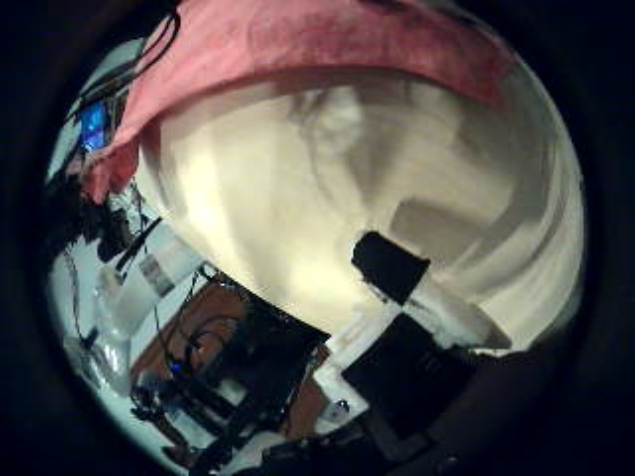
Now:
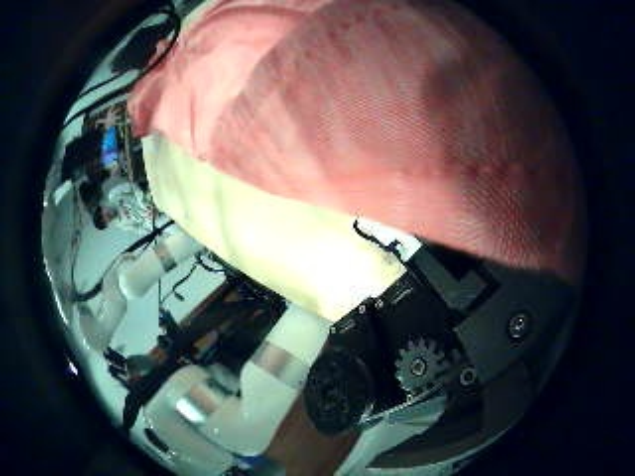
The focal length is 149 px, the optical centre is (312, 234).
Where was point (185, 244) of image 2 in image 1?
[182, 258]
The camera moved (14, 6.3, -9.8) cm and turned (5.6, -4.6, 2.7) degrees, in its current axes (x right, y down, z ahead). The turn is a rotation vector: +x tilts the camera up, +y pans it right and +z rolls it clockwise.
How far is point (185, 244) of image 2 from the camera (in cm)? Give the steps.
Same point in image 1: (182, 258)
Lens distortion: too large to triangulate
Depth by eye ≈ 38.2 cm
